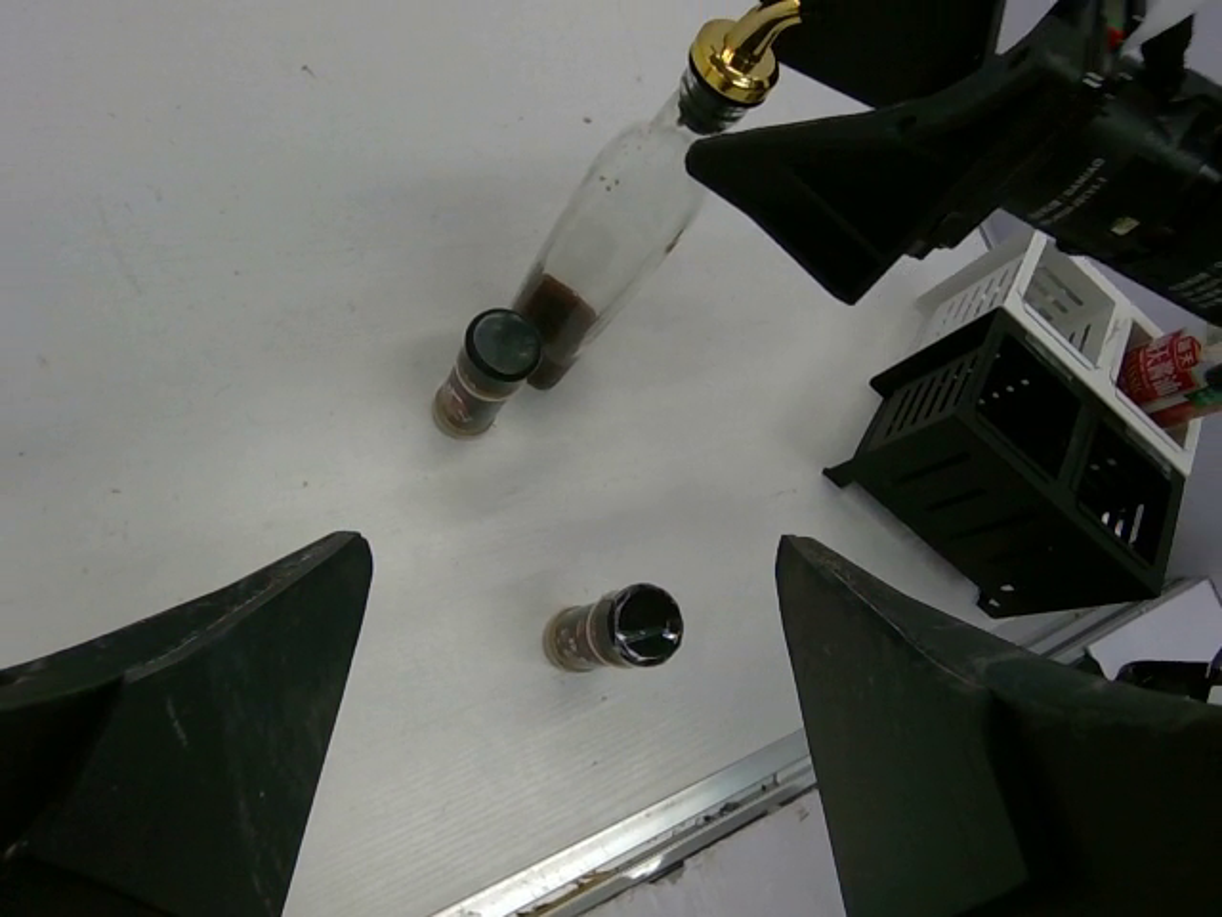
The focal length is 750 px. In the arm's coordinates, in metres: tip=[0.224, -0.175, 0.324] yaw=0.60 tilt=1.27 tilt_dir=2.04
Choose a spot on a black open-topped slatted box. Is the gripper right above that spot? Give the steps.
Black open-topped slatted box: at (990, 449)
Spot straight below the gripper: (370, 675)
Gap right in the picture ≈ 0.342 m
Gap up in the picture ≈ 0.138 m
Picture right, in the arm's axes = (cos(yaw), sin(yaw)) = (cos(0.60), sin(0.60)) = (0.825, 0.565)
Picture up, in the arm's axes = (-sin(yaw), cos(yaw)) = (-0.565, 0.825)
Move = gap right * picture right + gap up * picture up = 0.342 * (0.825, 0.565) + 0.138 * (-0.565, 0.825) = (0.204, 0.307) m
New position = tip + move = (0.224, -0.175) + (0.204, 0.307) = (0.428, 0.132) m
Distance to move = sqrt(0.204^2 + 0.307^2) = 0.369 m
Lined up (within 0.02 m)? 0.369 >= 0.02, so no
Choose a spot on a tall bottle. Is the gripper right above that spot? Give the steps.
Tall bottle: at (625, 218)
Spot straight below the gripper: (370, 675)
Gap right in the picture ≈ 0.068 m
Gap up in the picture ≈ 0.188 m
Picture right, in the arm's axes = (cos(yaw), sin(yaw)) = (cos(0.60), sin(0.60)) = (0.825, 0.565)
Picture up, in the arm's axes = (-sin(yaw), cos(yaw)) = (-0.565, 0.825)
Move = gap right * picture right + gap up * picture up = 0.068 * (0.825, 0.565) + 0.188 * (-0.565, 0.825) = (-0.050, 0.194) m
New position = tip + move = (0.224, -0.175) + (-0.050, 0.194) = (0.174, 0.019) m
Distance to move = sqrt((-0.050)^2 + 0.194^2) = 0.200 m
Lined up (within 0.02 m)? 0.200 >= 0.02, so no
